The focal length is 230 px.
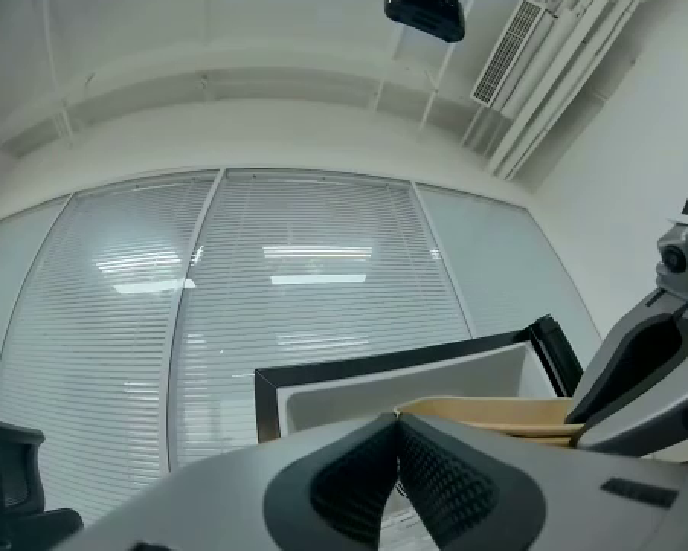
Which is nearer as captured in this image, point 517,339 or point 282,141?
point 517,339

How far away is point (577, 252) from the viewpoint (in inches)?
46.24

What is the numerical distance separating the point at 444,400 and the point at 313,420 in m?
0.147

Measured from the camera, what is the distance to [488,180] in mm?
1582

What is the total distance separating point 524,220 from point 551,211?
1.193ft

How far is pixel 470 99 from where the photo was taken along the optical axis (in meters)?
1.647

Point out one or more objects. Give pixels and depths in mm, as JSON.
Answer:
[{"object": "container", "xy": [505, 411], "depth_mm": 162}]

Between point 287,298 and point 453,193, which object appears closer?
point 287,298

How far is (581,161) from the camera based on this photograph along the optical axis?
3.705 feet

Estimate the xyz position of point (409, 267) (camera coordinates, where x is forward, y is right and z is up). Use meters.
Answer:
(0.990, 0.288, 0.037)

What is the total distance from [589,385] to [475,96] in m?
2.053

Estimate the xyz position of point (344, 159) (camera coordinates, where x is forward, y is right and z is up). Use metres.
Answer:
(1.372, -0.018, 0.714)

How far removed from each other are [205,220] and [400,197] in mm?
994

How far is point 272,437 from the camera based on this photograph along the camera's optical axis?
188mm

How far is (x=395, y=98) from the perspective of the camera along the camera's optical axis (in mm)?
1755

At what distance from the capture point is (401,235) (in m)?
1.091

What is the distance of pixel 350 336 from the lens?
79.5 cm

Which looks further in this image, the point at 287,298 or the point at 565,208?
the point at 565,208
